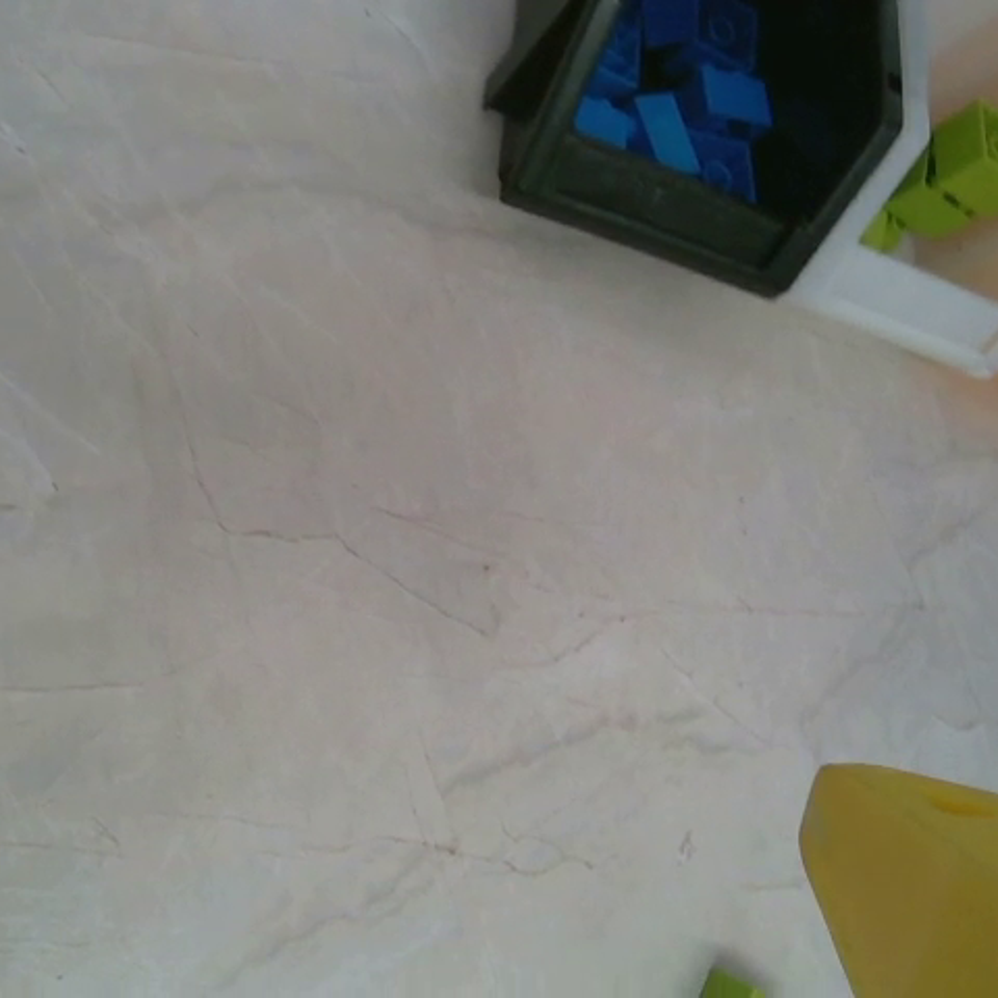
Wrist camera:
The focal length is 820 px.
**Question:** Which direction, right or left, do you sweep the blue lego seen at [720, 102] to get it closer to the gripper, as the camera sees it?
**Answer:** Left.

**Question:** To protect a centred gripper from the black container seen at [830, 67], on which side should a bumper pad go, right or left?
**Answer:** Right.

